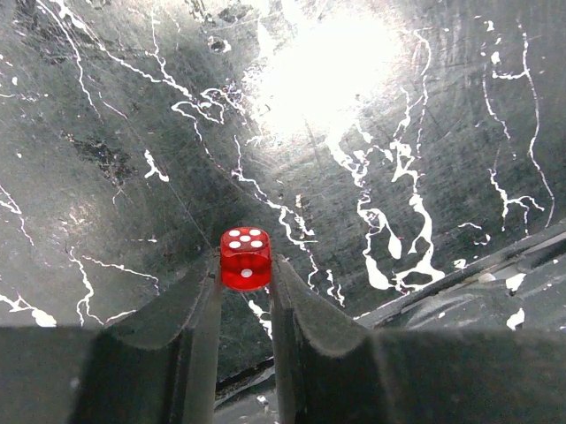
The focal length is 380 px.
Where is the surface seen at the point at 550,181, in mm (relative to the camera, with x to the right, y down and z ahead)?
(136, -16, 205)

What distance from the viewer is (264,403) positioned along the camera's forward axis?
0.801 ft

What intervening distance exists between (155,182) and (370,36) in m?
0.108

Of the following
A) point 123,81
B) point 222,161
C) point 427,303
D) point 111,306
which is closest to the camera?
point 123,81

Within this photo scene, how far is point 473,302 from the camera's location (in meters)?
0.238

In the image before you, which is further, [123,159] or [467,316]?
[467,316]

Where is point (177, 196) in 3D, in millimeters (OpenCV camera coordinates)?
(-48, -7, 169)

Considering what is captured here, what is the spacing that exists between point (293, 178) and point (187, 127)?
0.172 feet

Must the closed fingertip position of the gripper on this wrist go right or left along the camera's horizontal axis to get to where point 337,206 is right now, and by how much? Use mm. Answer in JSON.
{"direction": "right", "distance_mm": 41}

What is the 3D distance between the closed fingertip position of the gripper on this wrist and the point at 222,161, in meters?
0.046

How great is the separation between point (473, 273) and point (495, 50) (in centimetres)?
11.9

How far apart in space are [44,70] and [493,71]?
0.606 ft

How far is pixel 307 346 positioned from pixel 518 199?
0.187 m

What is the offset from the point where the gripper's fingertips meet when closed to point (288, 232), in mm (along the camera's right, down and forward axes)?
(17, -9, 40)

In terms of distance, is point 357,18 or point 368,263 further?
point 368,263

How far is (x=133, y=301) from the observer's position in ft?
0.618

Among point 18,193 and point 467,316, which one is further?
point 467,316

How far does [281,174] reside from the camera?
0.572 ft

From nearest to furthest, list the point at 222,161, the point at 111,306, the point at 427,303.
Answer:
the point at 222,161, the point at 111,306, the point at 427,303

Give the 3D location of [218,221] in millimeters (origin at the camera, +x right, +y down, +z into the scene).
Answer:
(-30, 4, 178)

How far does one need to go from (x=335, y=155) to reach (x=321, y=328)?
11.1cm

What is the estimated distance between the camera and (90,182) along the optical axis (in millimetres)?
158

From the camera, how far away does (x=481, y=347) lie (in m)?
0.034

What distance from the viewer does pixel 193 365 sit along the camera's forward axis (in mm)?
79

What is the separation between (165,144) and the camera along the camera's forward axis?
15.8cm

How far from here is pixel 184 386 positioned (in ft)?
0.229

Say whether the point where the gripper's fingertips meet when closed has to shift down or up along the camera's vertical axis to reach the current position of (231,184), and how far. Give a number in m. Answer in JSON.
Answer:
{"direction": "up", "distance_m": 0.032}
